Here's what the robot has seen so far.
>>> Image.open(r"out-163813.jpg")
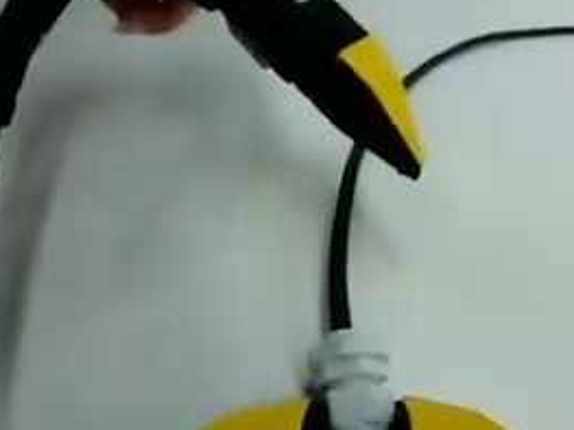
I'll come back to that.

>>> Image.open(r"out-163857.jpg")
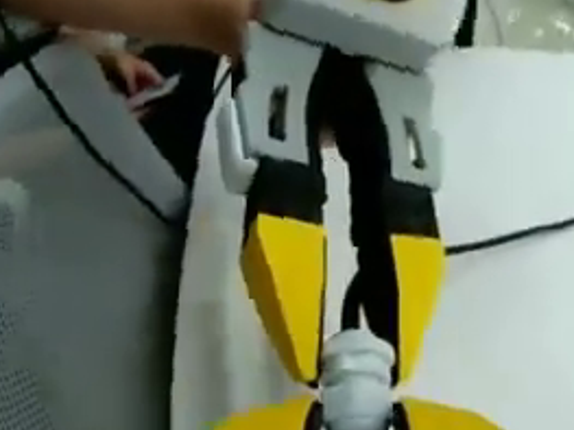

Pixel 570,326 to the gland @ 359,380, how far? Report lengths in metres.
0.205 metres.
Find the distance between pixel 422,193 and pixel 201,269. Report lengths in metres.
0.186 metres.
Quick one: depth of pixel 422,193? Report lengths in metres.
0.164 metres.
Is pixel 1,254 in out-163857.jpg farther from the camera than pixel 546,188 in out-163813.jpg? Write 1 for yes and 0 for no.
1
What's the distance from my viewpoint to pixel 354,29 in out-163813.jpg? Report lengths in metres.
0.150 metres.
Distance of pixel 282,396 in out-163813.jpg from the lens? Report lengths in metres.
0.128 metres.
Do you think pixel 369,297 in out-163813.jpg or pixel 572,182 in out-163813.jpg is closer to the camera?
Pixel 369,297 in out-163813.jpg.
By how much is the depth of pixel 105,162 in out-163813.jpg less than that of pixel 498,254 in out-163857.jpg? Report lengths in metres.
0.084 metres.
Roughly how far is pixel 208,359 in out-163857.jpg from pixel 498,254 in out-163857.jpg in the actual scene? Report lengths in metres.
0.205 metres.
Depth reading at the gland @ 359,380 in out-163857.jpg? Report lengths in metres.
0.116 metres.
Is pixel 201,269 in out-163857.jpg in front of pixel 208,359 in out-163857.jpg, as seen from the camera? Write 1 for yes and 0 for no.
0
